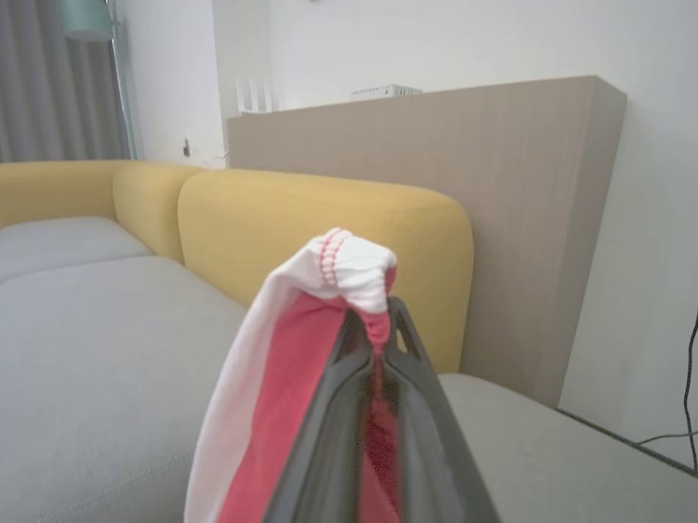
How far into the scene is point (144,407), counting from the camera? ~55.9 centimetres
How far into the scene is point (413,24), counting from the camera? ~115.3 centimetres
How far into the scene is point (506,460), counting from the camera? ~42.3 centimetres
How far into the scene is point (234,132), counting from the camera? ~165.9 centimetres
